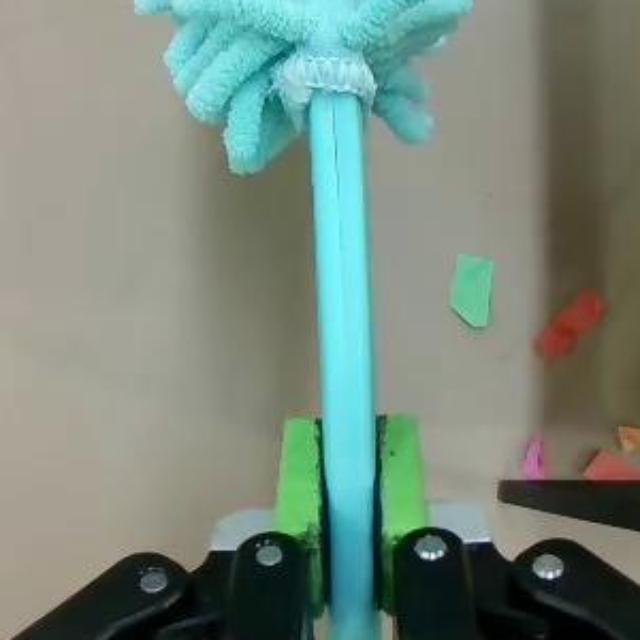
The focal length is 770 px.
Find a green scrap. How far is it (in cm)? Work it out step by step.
Location: (472, 278)
Edges: (468, 322), (474, 256)
Size in pixels = √((474 − 468)² + (322 − 256)²) = 66 px
True size ≈ 3.5 cm
Distance = focal length × true size / size in pixels = 770 × 3.5 / 66 = 40.8 cm
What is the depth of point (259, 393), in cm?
38.0
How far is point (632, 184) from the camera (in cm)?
42.1
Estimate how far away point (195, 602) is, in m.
0.102
